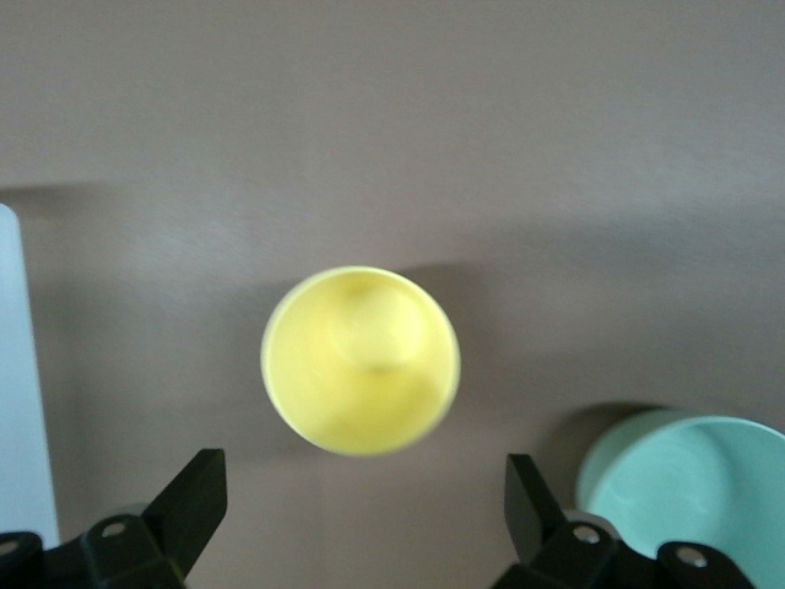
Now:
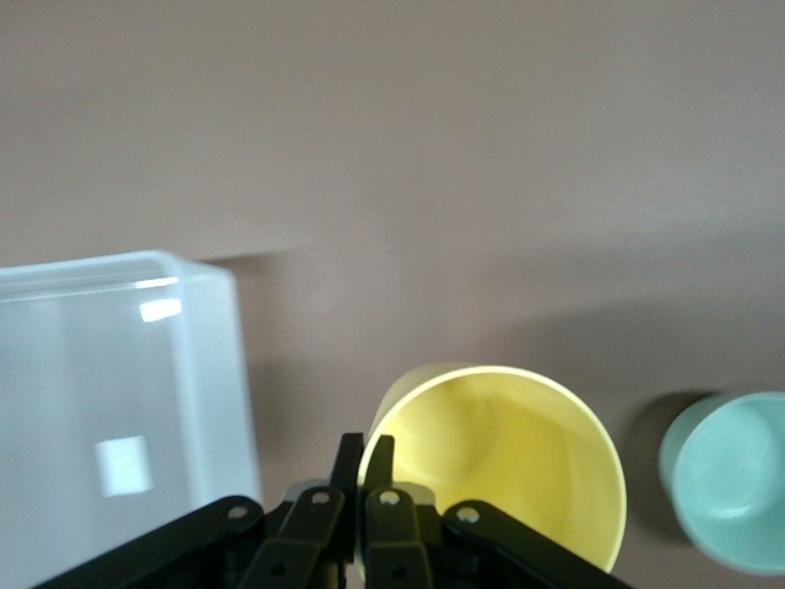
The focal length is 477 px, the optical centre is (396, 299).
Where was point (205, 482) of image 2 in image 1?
out of view
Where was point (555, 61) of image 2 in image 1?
out of view
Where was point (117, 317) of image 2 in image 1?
out of view
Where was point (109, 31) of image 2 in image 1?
out of view
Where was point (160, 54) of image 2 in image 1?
out of view
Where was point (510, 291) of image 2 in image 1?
[404, 248]
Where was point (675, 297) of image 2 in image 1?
[622, 277]
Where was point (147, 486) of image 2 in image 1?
out of view
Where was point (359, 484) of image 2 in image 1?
on the gripper
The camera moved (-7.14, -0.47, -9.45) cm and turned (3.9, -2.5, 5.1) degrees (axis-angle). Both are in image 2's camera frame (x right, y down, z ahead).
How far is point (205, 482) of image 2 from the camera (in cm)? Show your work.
Same point in image 1: out of view, so can't triangulate
Depth by eye: about 29.7 cm
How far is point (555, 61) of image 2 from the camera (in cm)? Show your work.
Same point in image 1: out of view, so can't triangulate
Depth by eye: about 34.7 cm
